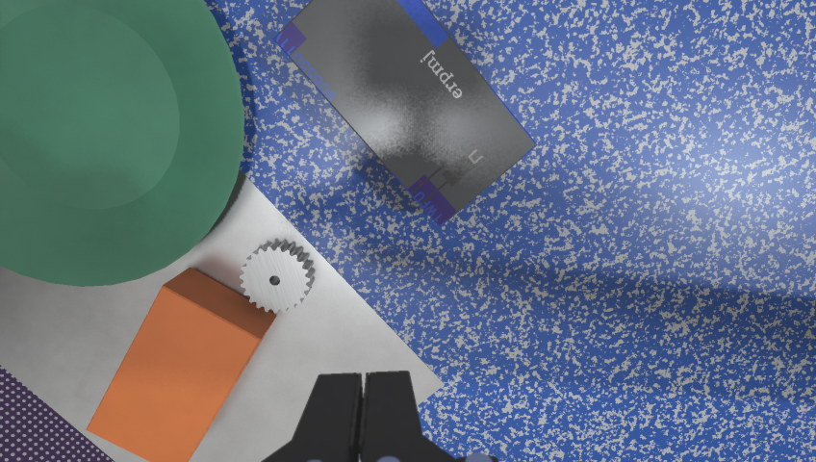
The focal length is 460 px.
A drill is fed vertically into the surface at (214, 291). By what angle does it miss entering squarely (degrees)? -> 90
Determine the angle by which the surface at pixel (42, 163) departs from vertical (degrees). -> 90
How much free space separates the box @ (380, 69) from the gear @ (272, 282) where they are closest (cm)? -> 7.5
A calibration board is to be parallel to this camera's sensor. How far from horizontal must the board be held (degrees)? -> 13
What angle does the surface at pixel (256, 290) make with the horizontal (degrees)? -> 0
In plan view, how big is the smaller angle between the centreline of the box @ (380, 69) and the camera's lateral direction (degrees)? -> 49
